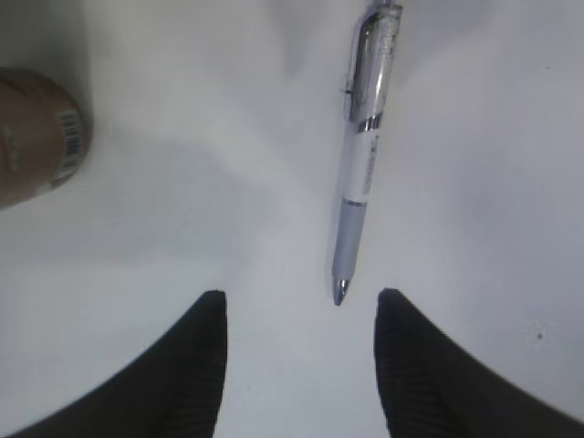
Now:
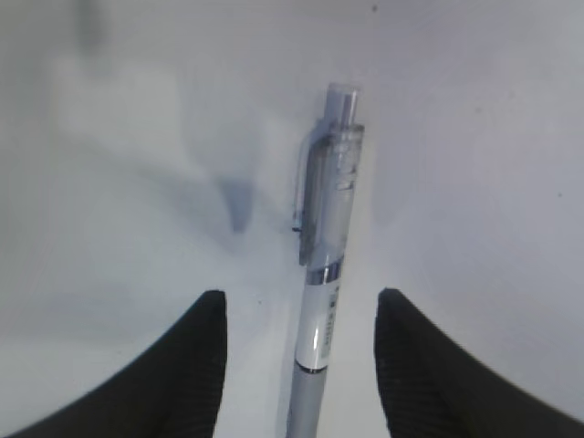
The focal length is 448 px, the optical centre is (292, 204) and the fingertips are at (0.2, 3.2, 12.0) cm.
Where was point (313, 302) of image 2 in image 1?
[358, 146]
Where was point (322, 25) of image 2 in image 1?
out of view
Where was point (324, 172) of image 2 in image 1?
[372, 41]
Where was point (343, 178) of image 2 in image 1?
[385, 44]
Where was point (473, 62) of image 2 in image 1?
out of view
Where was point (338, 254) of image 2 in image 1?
[379, 109]
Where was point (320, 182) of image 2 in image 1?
[369, 48]
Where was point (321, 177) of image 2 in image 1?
[370, 45]
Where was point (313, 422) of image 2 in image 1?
[354, 246]
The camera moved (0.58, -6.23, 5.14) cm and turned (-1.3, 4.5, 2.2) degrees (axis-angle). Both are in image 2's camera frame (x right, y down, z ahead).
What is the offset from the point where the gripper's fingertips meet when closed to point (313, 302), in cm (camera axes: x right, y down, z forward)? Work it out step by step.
Match in image 1: (358, 146)
Lens distortion: small
Corrected for the turn = (358, 146) rotated by (1.3, -4.5, -2.2) degrees = (320, 134)
Shift in y = 134 - 302 = -168 px
Pixels from centre = 134 - 204 = -70 px
Depth = (focal length × move down - pixels from centre × move ahead) / shift = (448 × (-6.23) - (-70) × 5.14) / (-168) = (-2791.04 - (-359.8)) / (-168) = -2431.24 / (-168) = 14.5 cm
Right of the camera = (x - centre x) × depth / focal length = (313 - 292) × 14.5 / 448 = 0.7 cm
Down from the camera = (y - centre y) × depth / focal length = (302 - 204) × 14.5 / 448 = 3.2 cm
Offset = (right, down, depth) - fingertips = (0.7, 3.2, 14.5) - (0.2, 3.2, 12.0) = (0.5, 0.0, 2.5) cm
Is that point where the fingertips would close? no
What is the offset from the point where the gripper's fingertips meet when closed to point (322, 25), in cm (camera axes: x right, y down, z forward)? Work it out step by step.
Match in image 1: out of view, so can't triangulate
Estimated depth ≈ 12.9 cm
Right of the camera = (x - centre x) × depth / focal length = (322 - 292) × 12.9 / 448 = 0.9 cm
Down from the camera = (y - centre y) × depth / focal length = (25 - 204) × 12.9 / 448 = -5.2 cm
Offset = (right, down, depth) - fingertips = (0.9, -5.2, 12.9) - (0.2, 3.2, 12.0) = (0.7, -8.4, 0.9) cm
Is that point where the fingertips would close? no
